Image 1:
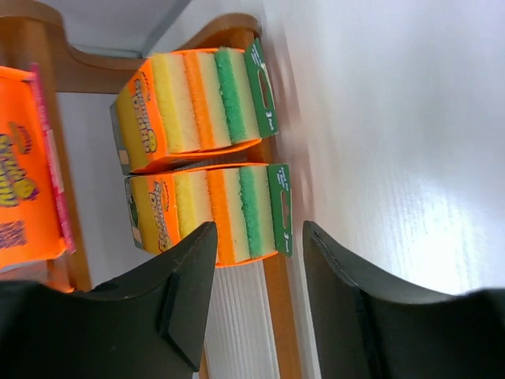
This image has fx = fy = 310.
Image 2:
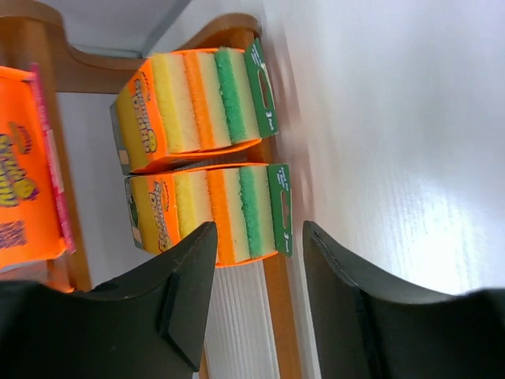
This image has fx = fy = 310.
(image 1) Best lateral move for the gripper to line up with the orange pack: left.
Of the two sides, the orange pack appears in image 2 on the left.
